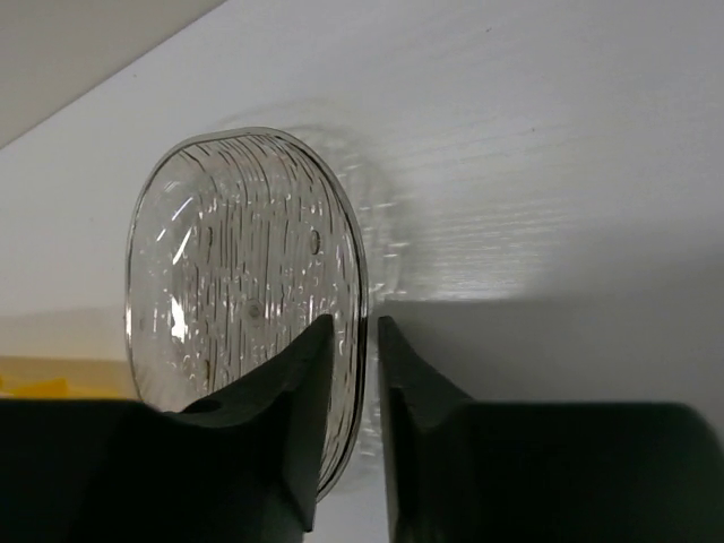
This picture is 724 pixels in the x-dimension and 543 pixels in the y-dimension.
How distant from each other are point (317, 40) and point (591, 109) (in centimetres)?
10.3

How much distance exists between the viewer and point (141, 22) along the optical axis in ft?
0.684

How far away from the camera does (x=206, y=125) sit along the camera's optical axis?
0.664 ft

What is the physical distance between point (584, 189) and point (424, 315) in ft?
0.186

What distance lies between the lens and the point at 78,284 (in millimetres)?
286

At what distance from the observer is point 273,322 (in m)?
0.178

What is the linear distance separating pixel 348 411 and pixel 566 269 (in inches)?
3.43

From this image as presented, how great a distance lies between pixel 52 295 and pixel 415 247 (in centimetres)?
29.6

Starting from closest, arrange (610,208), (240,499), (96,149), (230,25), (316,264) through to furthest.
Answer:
(240,499)
(610,208)
(316,264)
(230,25)
(96,149)

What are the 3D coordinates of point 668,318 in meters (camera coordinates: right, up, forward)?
(0.069, -0.012, 0.103)

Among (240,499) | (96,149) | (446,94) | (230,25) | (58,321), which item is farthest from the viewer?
(58,321)

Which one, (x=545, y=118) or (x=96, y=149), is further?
(x=96, y=149)

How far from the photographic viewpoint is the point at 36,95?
0.275 metres

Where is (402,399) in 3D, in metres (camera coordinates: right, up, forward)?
(0.005, -0.023, 0.079)

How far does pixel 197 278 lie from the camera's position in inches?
8.04

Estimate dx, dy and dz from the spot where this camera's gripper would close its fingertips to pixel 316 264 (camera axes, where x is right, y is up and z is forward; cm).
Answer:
(-1.4, 2.1, 1.3)

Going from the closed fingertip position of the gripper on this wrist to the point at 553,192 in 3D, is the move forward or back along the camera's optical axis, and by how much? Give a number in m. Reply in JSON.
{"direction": "back", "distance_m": 0.035}

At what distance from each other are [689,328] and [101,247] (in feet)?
0.952

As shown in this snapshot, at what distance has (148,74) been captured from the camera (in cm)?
23.1

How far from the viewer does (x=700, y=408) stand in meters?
0.099

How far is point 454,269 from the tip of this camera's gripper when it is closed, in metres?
0.039

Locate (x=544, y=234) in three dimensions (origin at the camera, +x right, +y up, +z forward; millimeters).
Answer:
(45, 9, 116)

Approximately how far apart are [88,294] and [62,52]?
0.458ft

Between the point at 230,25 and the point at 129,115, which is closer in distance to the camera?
the point at 230,25

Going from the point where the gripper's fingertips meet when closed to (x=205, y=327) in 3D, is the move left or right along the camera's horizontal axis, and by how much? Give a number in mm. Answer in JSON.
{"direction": "left", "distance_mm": 71}

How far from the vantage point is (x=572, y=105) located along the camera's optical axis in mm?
113

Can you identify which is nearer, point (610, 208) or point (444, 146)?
point (610, 208)
